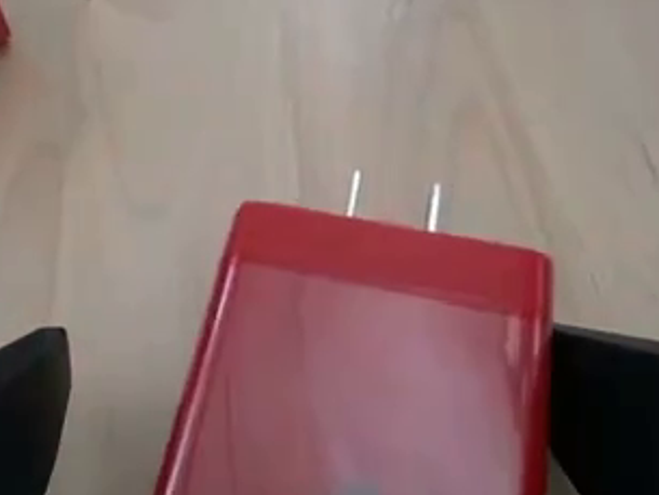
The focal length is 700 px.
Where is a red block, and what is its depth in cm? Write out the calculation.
Location: (353, 491)
Opposite edges: (179, 412), (545, 445)
Apparent span = √((545 - 179)² + (445 - 412)²) = 367 px
True span ≈ 4.5 cm
Depth = focal length × true span / apparent span = 700 × 4.5 / 367 = 8.6 cm
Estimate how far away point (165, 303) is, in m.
0.12
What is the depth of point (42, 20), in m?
0.17
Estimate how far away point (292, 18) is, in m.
0.16
